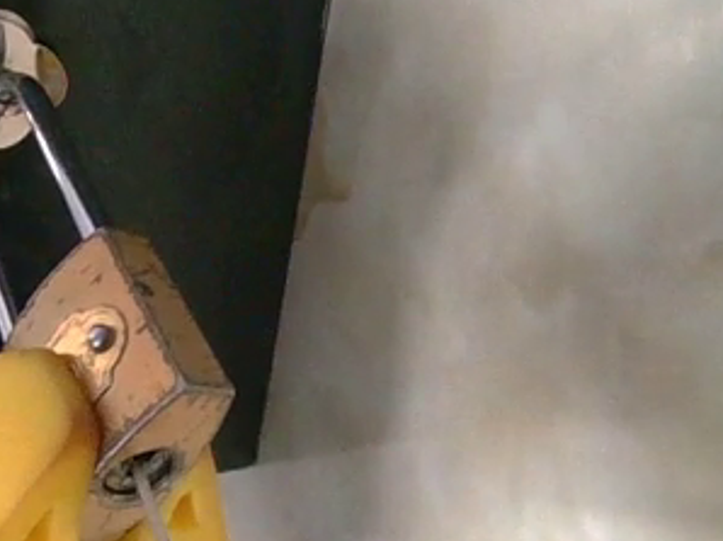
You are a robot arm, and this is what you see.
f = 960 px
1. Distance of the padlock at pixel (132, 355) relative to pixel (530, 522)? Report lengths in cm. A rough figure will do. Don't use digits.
Six centimetres.
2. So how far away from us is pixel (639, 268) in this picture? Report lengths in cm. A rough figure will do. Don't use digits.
Ten centimetres.
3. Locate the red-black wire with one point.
No red-black wire in view.
